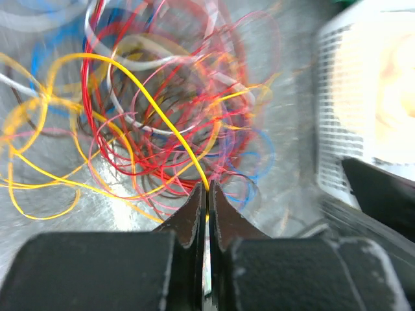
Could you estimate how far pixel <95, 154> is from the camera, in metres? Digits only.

0.245

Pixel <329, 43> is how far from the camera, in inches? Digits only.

15.3

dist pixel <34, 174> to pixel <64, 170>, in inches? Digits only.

0.9

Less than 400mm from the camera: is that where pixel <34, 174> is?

yes

